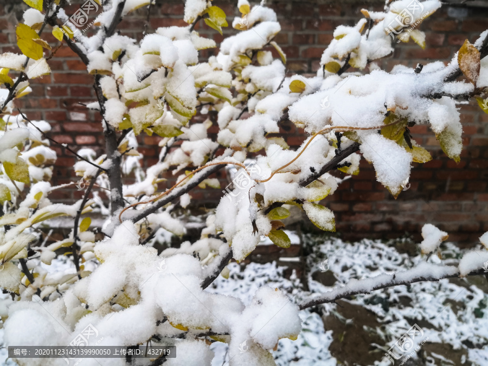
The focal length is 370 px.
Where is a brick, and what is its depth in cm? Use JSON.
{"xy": [72, 78], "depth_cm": 178.0}
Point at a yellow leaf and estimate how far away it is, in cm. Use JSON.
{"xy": [469, 62], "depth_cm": 57.6}
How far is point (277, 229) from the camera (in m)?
0.730
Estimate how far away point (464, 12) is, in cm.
170.3
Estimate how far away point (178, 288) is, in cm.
62.0
